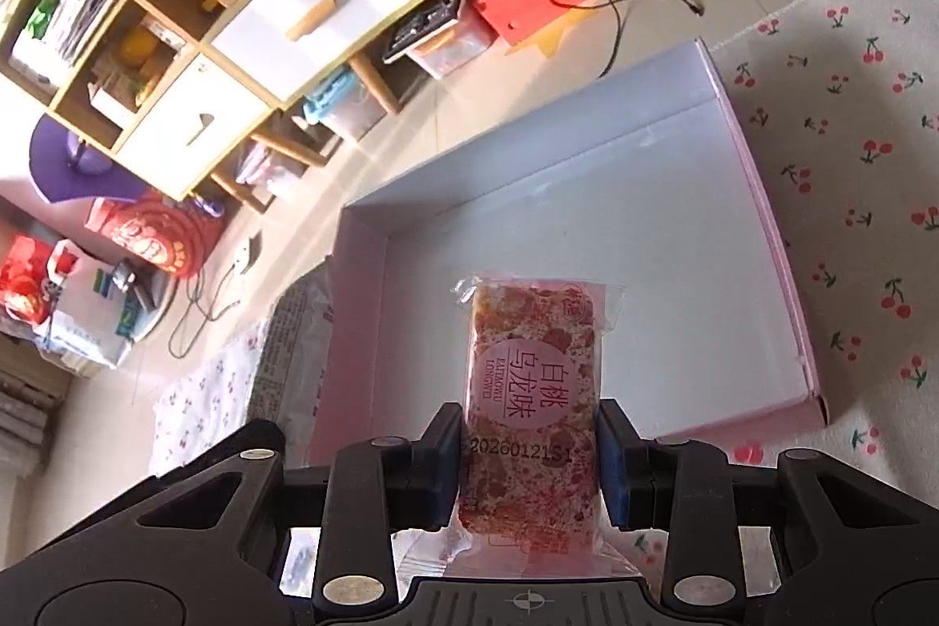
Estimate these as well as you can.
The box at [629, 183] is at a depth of 31.6 cm.
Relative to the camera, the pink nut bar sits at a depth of 12.0 cm.
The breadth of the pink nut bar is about 2.6 cm.
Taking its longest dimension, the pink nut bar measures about 5.5 cm.
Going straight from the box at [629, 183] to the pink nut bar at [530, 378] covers 21.3 cm.
